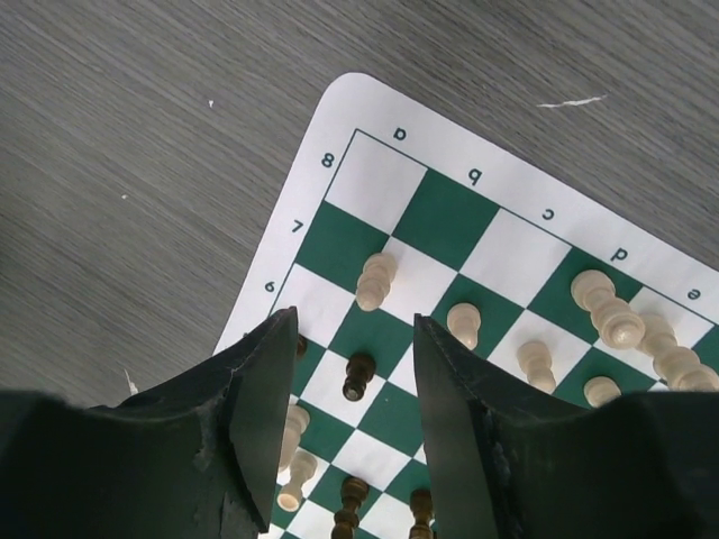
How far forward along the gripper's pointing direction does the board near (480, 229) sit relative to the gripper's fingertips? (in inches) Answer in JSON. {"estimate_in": 2.4}
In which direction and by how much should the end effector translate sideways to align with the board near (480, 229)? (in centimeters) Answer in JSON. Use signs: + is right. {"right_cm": 5.7}
